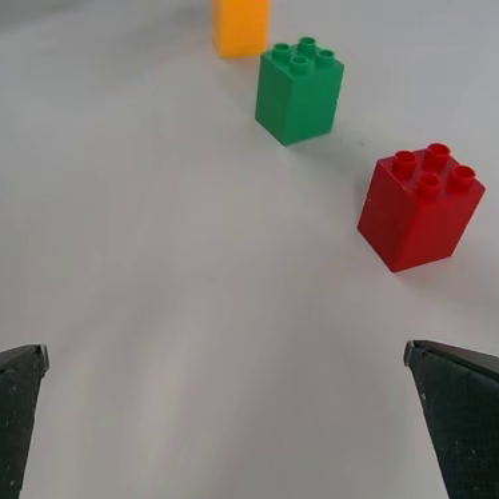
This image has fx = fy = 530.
- For a two-finger grasp, how wide is the red cube located at (423, 204)? Reply in plain English.
- A grasp on the red cube located at (423, 204) requires a jaw opening of about 4.4cm.
- Which of these is closer to the viewer: the orange-yellow located at (242, 26) or the red cube located at (423, 204)? Reply in plain English.
- For the orange-yellow located at (242, 26) versus the red cube located at (423, 204), closer to the camera is the red cube.
- Taking depth into account, what's the distance between the red cube located at (423, 204) and the orange-yellow located at (242, 26)? Reply in plain English.
- The actual distance between the red cube located at (423, 204) and the orange-yellow located at (242, 26) is close to 20.0cm.
